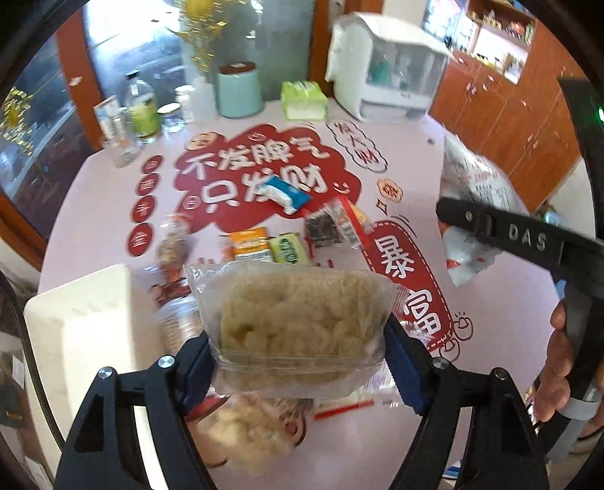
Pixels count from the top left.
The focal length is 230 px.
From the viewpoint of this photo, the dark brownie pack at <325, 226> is 31.3 cm away.
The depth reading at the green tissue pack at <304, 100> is 44.9 cm.
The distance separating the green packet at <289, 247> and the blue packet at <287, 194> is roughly 8.5 cm.
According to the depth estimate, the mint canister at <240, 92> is 43.0 cm from the camera.
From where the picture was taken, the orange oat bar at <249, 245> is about 29.2 cm away.
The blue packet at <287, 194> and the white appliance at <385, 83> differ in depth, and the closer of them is the blue packet.
